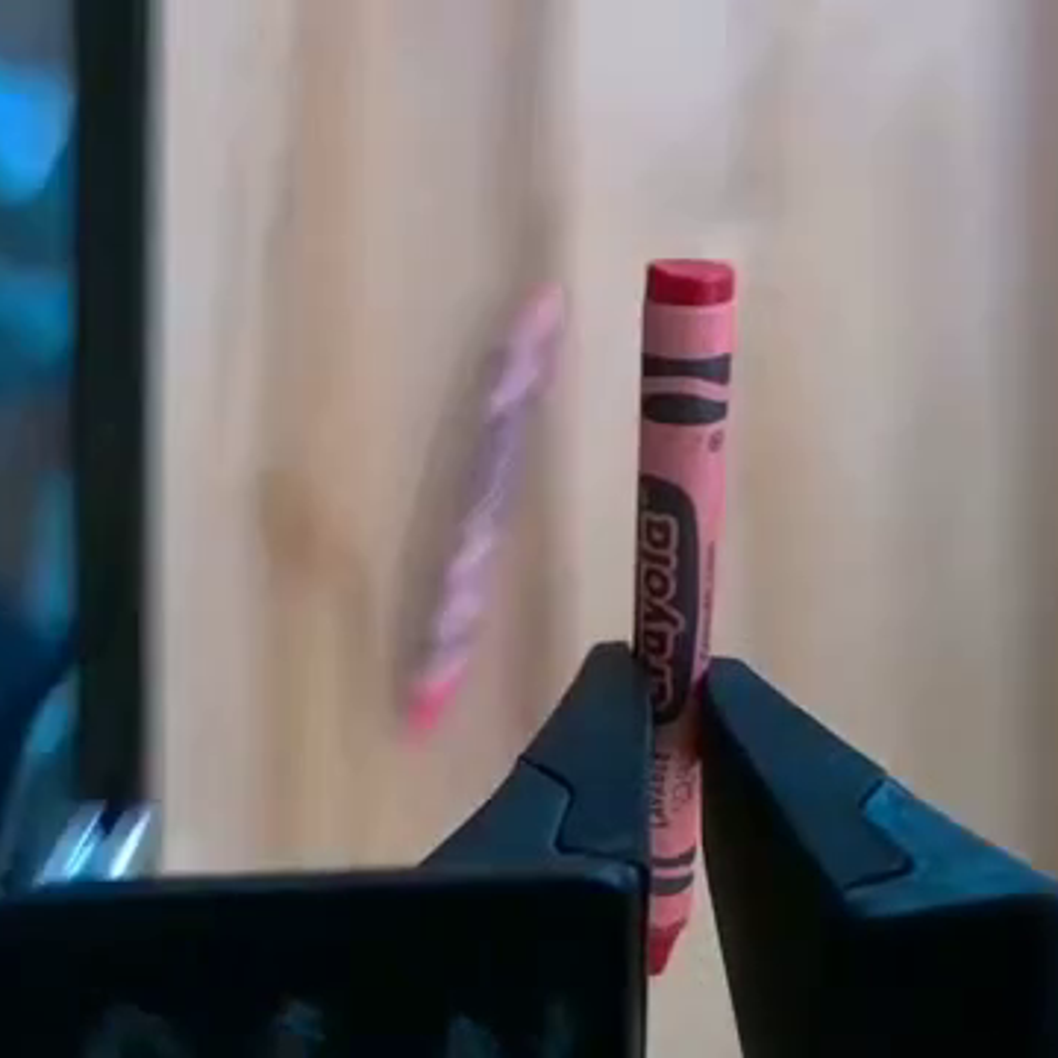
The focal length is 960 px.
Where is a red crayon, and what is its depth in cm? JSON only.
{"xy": [686, 283], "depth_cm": 8.3}
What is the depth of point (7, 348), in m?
0.223
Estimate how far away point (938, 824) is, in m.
0.068
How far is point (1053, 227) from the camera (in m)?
0.182
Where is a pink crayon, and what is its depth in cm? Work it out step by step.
Pixel: (536, 333)
Edge pixels: (420, 734), (545, 290)
Size in the image = √((545 − 420)² + (734 − 290)²) = 461 px
Actual size ≈ 9.8 cm
Distance = focal length × actual size / size in the image = 960 × 9.8 / 461 = 20.4 cm
